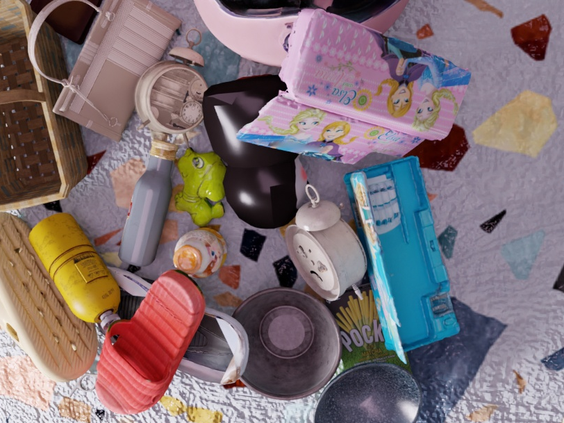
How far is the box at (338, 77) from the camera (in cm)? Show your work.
Endpoints: (279, 71), (447, 136)
Real size ≈ 18.7 cm
Size in pixels = √((447 − 279)² + (136 − 71)²) = 180 px
Focal length ≈ 640 px
Depth = focal length × real size / size in pixels = 640 × 18.7 / 180 = 66.5 cm
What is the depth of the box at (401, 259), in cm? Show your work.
Endpoints: (378, 164), (424, 346)
Real size ≈ 22.1 cm
Size in pixels = √((424 − 378)² + (346 − 164)²) = 188 px
Depth = focal length × real size / size in pixels = 640 × 22.1 / 188 = 75.2 cm
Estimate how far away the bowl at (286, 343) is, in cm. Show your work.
Endpoints: (286, 288), (286, 399)
Real size ≈ 14.5 cm
Size in pixels = 399 − 288 = 111 px
Depth = focal length × real size / size in pixels = 640 × 14.5 / 111 = 83.6 cm
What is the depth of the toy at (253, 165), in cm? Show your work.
Endpoints: (239, 78), (272, 228)
Real size ≈ 18.5 cm
Size in pixels = √((272 − 239)² + (228 − 78)²) = 154 px
Depth = focal length × real size / size in pixels = 640 × 18.5 / 154 = 76.9 cm
